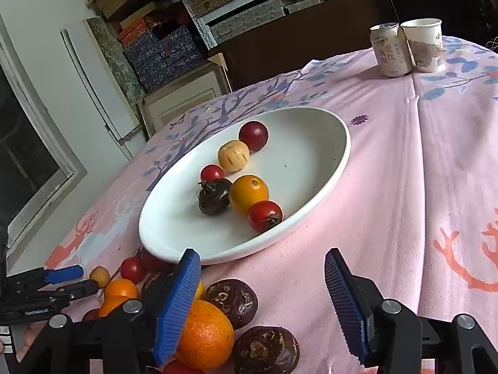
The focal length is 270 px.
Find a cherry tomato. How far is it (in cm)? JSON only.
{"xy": [265, 214], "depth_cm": 21.7}
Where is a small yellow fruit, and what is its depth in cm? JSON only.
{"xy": [233, 155], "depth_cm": 32.6}
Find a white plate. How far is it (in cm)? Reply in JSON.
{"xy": [301, 163], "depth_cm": 29.9}
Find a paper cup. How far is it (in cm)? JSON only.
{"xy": [423, 33], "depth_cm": 31.6}
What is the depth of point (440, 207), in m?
0.174
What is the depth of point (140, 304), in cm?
7.4
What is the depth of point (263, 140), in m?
0.351
